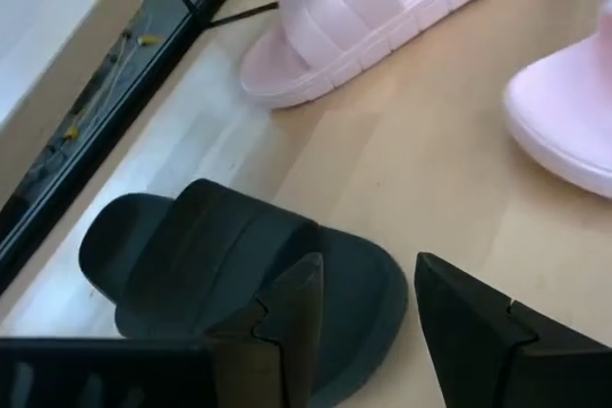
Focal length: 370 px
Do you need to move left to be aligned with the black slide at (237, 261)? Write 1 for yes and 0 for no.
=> 1
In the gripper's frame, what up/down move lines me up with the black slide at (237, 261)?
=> down 0.9 inches
